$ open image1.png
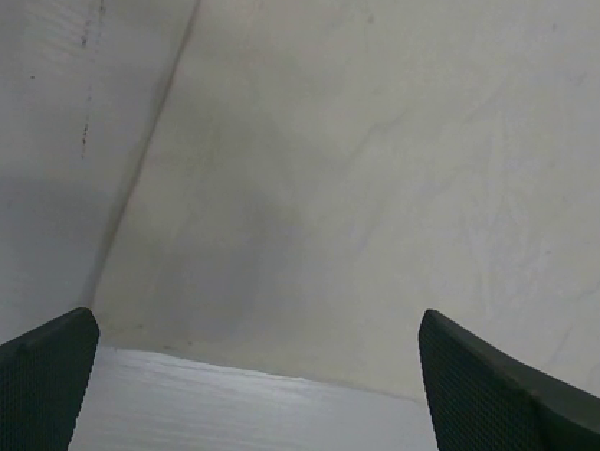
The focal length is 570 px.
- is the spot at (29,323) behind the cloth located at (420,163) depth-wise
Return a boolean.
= False
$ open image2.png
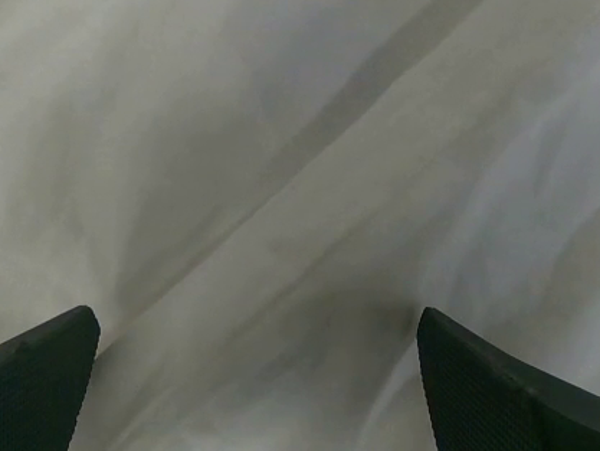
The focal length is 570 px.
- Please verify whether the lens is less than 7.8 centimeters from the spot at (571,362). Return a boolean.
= False
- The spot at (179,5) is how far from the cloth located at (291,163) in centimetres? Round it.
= 5
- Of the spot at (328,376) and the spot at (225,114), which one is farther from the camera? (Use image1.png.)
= spot at (328,376)
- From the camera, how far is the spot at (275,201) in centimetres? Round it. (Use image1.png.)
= 23
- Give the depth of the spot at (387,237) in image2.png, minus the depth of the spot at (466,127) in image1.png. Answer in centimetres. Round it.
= -11
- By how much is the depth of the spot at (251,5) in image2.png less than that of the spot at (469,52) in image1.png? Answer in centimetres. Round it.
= 11
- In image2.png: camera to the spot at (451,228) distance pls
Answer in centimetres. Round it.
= 15
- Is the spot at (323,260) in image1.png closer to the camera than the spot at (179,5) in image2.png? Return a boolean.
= False
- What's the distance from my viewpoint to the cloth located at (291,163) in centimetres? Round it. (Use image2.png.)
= 15
